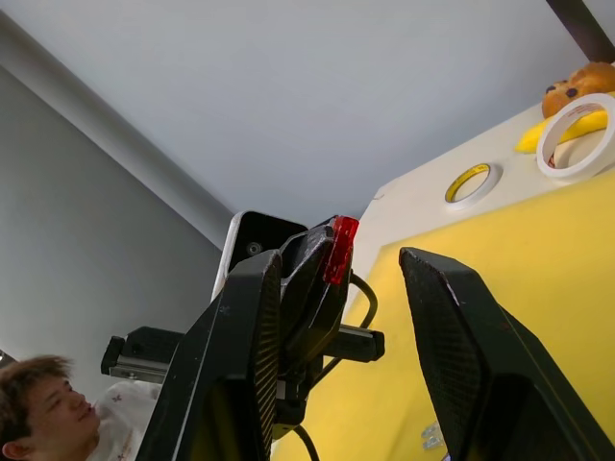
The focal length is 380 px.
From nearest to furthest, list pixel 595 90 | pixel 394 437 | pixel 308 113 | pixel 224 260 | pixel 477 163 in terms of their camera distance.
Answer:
pixel 224 260 < pixel 394 437 < pixel 595 90 < pixel 477 163 < pixel 308 113

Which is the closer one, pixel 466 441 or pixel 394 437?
pixel 466 441

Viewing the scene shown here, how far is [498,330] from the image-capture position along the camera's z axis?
6.5 centimetres

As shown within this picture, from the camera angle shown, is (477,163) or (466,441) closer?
(466,441)

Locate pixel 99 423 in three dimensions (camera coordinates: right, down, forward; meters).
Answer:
(-0.517, 0.486, 0.922)

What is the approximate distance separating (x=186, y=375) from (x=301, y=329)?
0.06 m

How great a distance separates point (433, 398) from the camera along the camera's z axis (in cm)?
8.2

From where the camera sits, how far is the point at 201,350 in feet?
0.21

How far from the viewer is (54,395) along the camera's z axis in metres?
0.92

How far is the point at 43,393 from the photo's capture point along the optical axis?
90.9 cm

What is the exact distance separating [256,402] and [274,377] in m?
0.02

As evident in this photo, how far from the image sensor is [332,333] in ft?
0.38

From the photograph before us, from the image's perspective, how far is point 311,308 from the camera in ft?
0.36

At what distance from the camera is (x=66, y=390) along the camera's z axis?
3.122ft

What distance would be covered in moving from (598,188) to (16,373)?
120.3cm

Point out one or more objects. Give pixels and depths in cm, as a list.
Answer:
- red fuse [340,249]: 10.2 cm

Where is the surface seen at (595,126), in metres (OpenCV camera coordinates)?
(0.323, -0.113, 0.420)

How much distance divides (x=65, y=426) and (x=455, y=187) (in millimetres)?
1023
